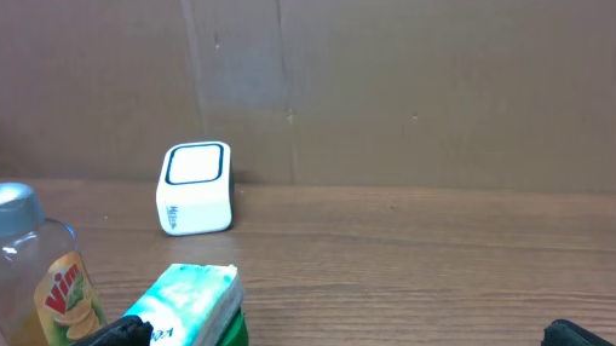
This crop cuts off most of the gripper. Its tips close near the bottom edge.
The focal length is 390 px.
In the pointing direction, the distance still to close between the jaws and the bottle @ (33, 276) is 5.2 in.
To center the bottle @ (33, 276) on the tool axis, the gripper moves 8.2 in to the left and 3.2 in down.
